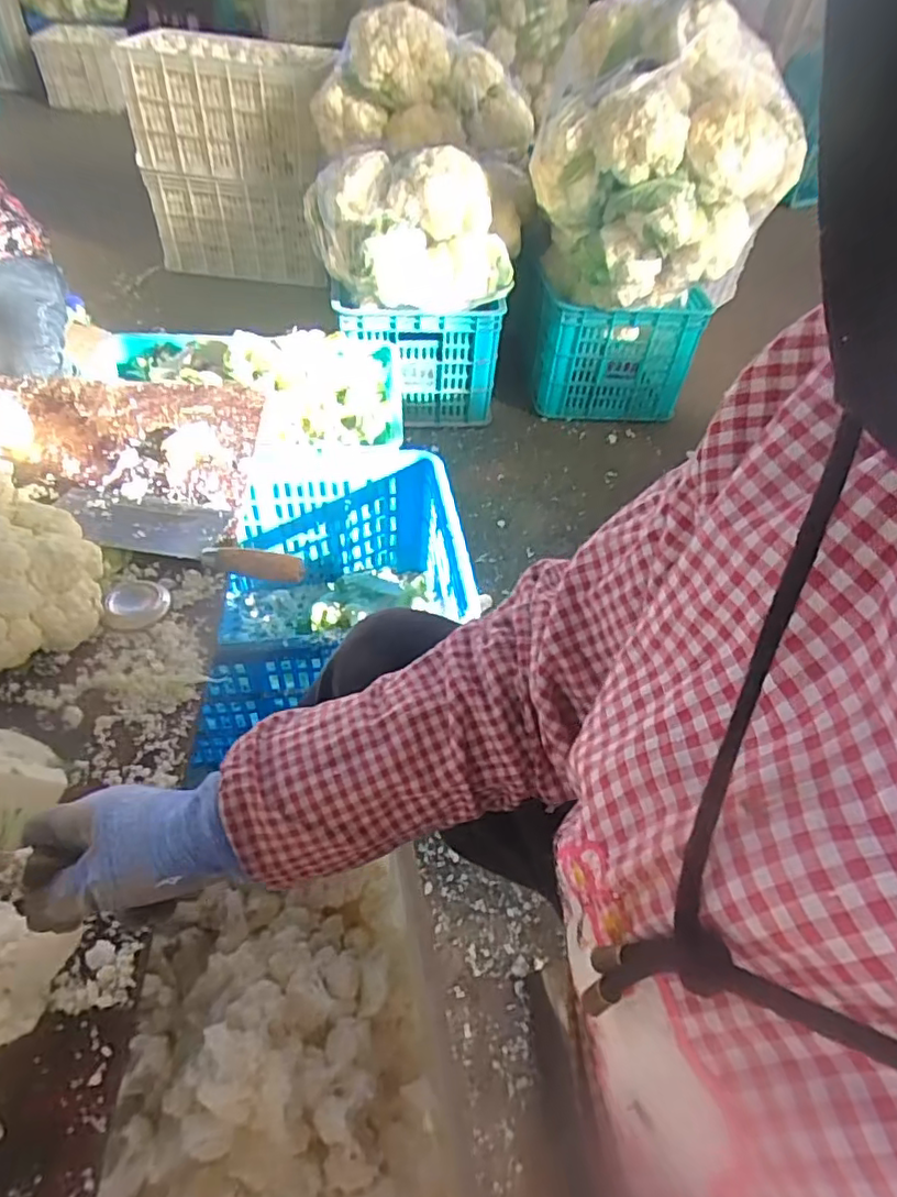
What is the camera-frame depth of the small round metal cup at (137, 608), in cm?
60.1
